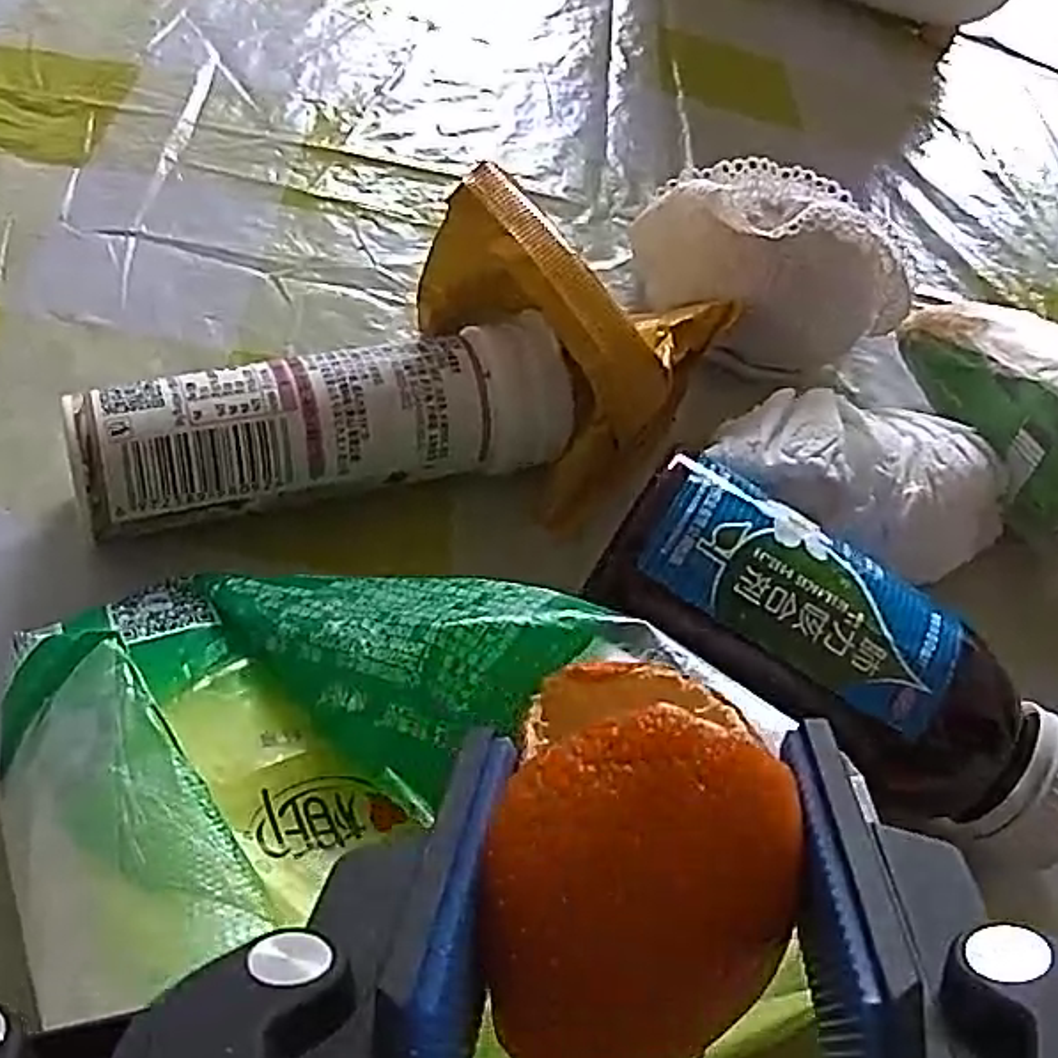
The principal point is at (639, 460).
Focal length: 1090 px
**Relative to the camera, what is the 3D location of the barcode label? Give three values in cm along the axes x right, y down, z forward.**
(-8.3, -0.2, 19.0)

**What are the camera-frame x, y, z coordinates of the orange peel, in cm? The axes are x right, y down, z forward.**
(-0.1, 3.6, 9.2)

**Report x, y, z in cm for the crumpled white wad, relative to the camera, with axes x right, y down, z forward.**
(3.3, -5.5, 24.7)

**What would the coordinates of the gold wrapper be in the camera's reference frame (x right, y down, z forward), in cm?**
(-2.2, -3.3, 22.6)

